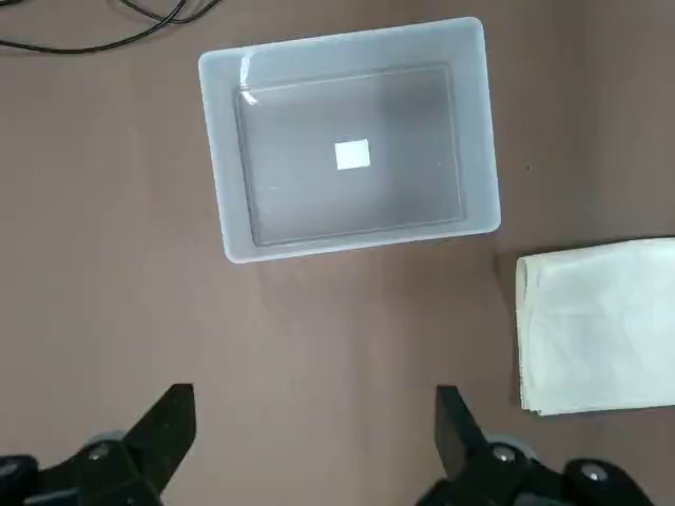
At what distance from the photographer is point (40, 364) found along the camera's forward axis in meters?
0.59

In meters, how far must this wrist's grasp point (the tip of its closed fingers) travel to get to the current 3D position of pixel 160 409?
0.06

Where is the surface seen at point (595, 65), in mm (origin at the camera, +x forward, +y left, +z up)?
(552, -349, 263)

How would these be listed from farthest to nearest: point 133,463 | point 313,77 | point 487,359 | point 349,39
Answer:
point 487,359
point 313,77
point 349,39
point 133,463

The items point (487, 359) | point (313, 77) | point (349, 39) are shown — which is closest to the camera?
point (349, 39)

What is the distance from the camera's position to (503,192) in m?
0.57

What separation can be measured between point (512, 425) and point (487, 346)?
125 mm

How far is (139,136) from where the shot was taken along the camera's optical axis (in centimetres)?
56.6

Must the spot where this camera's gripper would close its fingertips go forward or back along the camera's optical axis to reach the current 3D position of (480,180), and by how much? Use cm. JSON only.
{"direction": "forward", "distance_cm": 35.0}

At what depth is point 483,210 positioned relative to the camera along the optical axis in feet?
1.66

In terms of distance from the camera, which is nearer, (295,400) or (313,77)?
(313,77)

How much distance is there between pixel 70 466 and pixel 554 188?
2.012ft

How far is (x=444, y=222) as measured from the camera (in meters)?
0.57

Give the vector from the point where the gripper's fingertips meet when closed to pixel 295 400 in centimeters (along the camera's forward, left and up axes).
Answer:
(43.8, 5.5, -15.5)

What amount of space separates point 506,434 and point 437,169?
1.311ft

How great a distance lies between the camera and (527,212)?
0.57 metres

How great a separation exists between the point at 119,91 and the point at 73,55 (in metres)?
0.08

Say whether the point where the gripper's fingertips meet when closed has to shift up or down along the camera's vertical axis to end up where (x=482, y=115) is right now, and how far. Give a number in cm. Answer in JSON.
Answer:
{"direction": "up", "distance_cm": 21.8}

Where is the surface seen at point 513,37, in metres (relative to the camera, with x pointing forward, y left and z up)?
(0.551, -0.236, 0.301)

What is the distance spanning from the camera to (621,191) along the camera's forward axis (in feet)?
1.86

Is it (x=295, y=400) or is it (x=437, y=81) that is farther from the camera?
(x=295, y=400)

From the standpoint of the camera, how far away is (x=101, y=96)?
562 millimetres

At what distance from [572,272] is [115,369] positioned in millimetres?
665

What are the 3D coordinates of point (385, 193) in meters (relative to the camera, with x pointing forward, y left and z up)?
(0.572, -0.064, 0.091)

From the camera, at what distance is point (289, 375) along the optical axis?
1.941 ft

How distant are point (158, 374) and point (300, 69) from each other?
471 millimetres

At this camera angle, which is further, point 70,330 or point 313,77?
point 70,330
